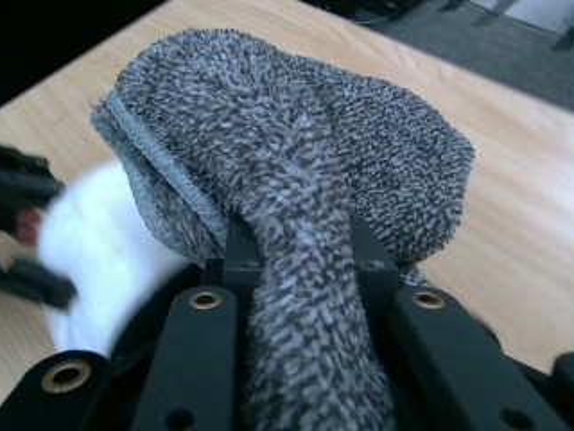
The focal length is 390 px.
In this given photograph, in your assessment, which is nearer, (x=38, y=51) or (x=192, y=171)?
(x=192, y=171)

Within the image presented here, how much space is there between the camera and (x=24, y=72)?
49.8cm

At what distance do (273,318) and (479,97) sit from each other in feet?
1.102

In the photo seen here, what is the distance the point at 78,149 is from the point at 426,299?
357 mm

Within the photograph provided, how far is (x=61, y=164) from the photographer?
1.115 ft

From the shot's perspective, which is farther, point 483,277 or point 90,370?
point 483,277

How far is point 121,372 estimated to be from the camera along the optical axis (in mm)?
63

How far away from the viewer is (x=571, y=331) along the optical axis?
0.774ft

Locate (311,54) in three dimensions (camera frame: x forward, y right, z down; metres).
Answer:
(0.387, 0.023, -0.159)

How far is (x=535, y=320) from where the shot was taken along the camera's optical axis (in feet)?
0.789

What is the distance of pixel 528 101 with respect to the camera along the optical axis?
33.1 cm

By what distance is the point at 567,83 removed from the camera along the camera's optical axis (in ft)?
3.995

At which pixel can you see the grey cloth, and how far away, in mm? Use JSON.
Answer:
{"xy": [304, 135], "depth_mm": 95}

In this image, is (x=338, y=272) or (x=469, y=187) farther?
(x=469, y=187)

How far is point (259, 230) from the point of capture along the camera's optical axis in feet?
0.275

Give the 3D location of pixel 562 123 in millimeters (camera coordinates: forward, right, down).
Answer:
(317, 214, -72)

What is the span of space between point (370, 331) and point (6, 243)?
1.089 ft

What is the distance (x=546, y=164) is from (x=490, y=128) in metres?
0.048
